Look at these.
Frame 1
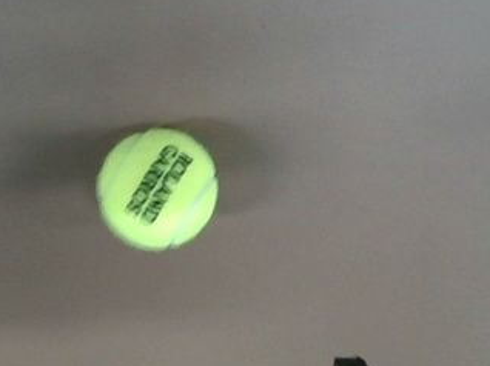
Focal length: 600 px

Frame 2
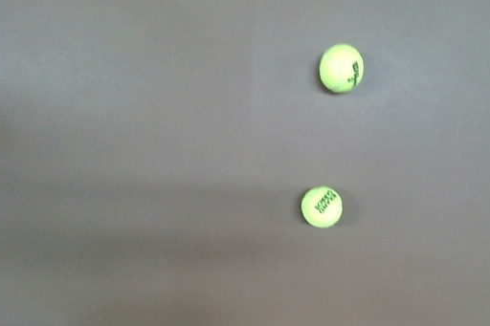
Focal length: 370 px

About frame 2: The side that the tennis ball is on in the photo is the right.
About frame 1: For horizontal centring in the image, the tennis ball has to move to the right.
